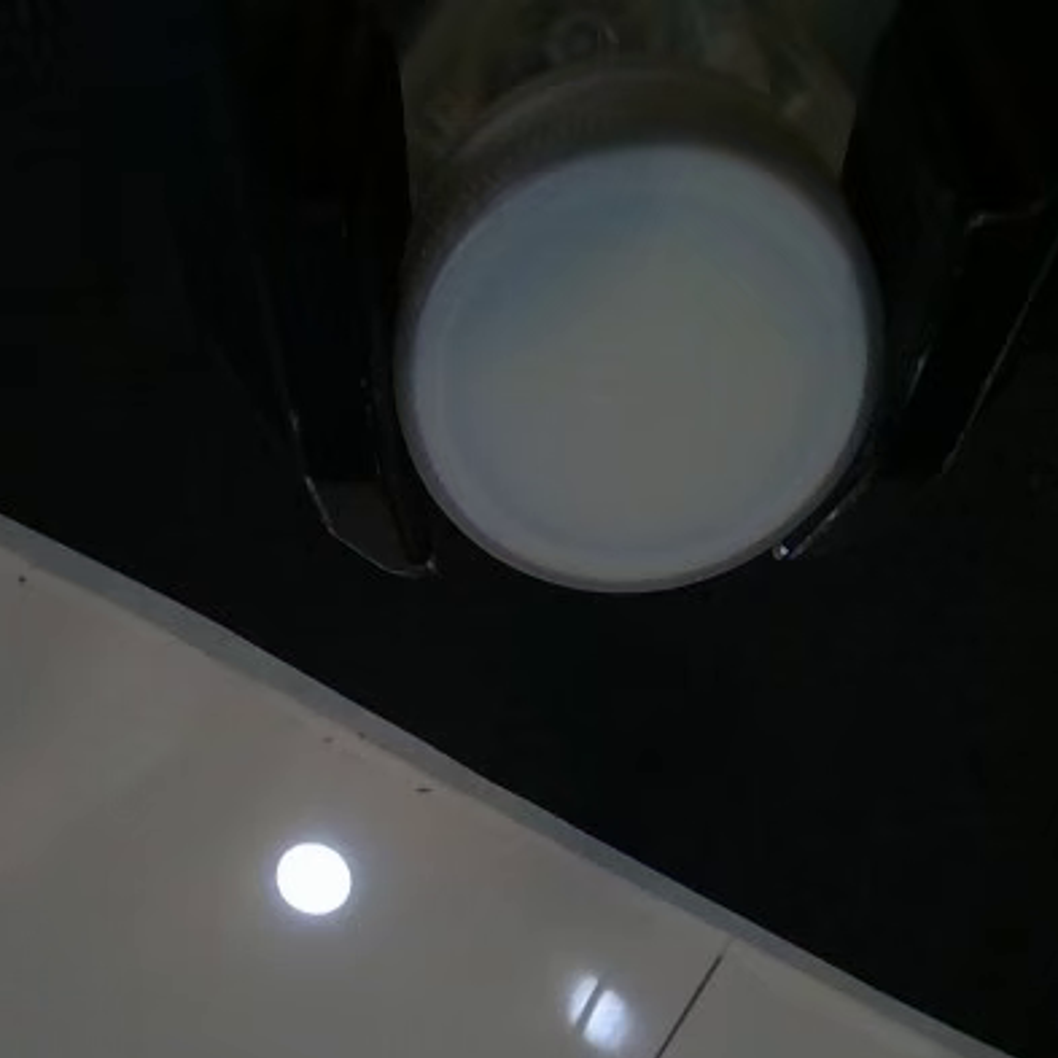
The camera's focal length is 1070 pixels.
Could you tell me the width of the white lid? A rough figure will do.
About 3 centimeters.
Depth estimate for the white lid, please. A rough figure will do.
About 8 centimeters.
